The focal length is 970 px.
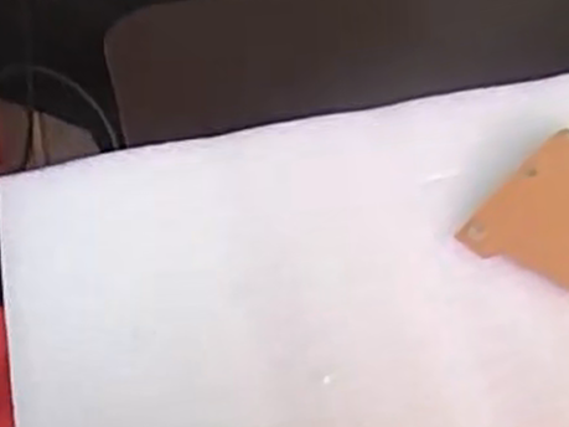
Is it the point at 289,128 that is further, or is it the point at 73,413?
the point at 289,128

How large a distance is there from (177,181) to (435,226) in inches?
4.08

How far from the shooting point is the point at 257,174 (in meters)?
0.388

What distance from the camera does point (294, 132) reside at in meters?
0.410

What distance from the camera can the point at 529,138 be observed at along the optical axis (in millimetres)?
399

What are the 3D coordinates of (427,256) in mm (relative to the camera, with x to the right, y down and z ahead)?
(55, 16, 370)

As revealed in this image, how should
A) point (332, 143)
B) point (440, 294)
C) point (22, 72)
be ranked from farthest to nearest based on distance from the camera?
point (22, 72) → point (332, 143) → point (440, 294)

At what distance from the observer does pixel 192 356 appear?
0.350 meters

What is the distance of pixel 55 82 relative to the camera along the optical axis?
79.8 centimetres

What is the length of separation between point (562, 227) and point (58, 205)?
0.642 feet

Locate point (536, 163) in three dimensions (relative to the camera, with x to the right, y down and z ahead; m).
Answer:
(0.102, -0.020, 0.388)

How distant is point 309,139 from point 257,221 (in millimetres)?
50

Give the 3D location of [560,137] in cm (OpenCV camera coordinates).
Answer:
(11.5, -3.2, 39.8)

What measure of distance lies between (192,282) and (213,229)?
0.076ft

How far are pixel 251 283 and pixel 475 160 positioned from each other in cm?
10.8

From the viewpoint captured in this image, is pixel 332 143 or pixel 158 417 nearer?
pixel 158 417

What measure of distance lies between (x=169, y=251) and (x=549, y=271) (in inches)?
5.64

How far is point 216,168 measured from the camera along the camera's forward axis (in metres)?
0.392

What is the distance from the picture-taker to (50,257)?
0.369 metres

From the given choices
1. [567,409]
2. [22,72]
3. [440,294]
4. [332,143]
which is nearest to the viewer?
[567,409]

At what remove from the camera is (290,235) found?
0.372m

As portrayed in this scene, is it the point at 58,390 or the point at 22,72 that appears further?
the point at 22,72

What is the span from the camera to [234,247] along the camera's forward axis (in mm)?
370
